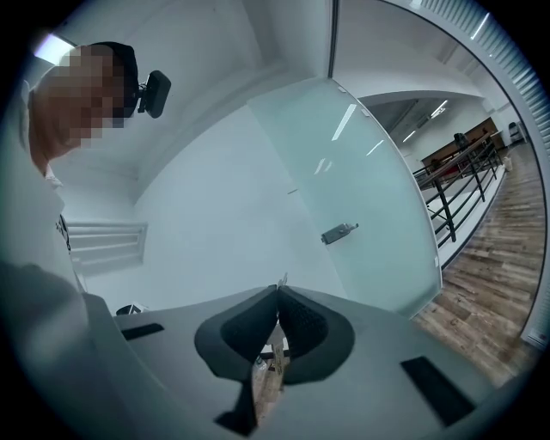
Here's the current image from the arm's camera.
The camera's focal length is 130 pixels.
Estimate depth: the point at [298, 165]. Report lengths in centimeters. 83.9 cm or so.
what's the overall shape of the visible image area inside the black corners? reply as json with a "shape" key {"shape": "round"}
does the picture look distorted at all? yes, strong fisheye curving
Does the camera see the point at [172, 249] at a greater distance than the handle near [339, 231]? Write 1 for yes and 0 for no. 1
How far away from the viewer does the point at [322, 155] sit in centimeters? Roughly 81.2 cm from the viewpoint.
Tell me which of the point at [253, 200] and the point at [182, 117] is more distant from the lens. The point at [182, 117], I'd say.
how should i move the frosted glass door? gently, using its metal handle
